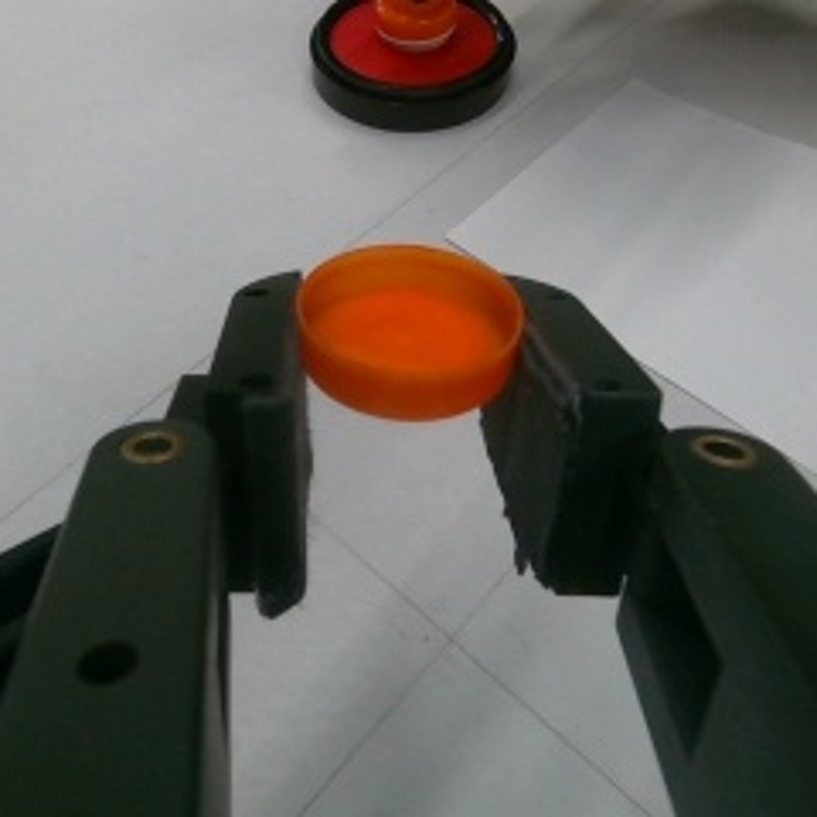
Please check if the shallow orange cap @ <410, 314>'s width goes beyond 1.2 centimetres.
Yes.
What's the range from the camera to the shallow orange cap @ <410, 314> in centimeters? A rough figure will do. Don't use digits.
Eleven centimetres.
